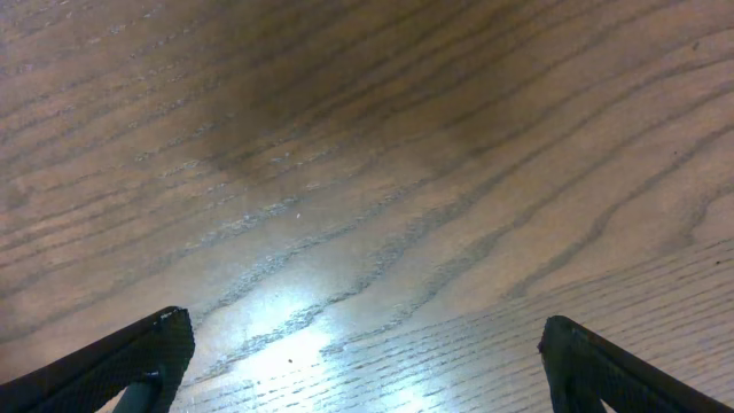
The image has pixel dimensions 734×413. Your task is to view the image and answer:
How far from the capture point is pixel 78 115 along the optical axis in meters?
0.137

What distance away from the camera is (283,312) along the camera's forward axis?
153 mm

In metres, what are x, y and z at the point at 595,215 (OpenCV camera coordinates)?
(0.092, 0.004, 0.147)

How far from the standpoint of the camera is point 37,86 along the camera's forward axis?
13.5 centimetres

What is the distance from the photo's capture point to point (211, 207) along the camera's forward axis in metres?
0.144

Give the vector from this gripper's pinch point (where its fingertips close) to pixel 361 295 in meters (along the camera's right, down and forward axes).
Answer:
(-0.001, 0.002, 0.057)

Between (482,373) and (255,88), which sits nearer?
(255,88)

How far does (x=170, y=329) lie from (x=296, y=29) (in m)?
0.105

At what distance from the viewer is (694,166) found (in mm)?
143

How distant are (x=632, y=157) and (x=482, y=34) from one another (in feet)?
0.247

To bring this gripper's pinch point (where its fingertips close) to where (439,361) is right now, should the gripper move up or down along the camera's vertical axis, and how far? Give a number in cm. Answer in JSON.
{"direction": "down", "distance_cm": 3.2}

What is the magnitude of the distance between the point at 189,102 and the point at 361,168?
2.68 inches

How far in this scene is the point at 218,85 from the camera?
0.136 m

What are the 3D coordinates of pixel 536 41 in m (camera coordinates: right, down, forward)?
(0.063, -0.059, 0.134)

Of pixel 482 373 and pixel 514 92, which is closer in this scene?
pixel 514 92

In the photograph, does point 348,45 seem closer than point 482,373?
Yes

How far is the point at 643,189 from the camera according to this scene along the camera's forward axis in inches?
5.70

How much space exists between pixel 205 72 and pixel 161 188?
0.047m

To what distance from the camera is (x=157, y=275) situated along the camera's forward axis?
15.0 centimetres

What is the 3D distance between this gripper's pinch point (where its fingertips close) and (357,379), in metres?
0.076

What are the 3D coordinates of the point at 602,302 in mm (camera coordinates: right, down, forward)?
(99, 41, 154)

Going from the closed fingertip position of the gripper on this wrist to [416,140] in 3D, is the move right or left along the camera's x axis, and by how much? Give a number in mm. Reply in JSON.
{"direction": "right", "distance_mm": 20}

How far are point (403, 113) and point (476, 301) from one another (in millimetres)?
82

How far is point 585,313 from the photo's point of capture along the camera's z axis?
0.154m
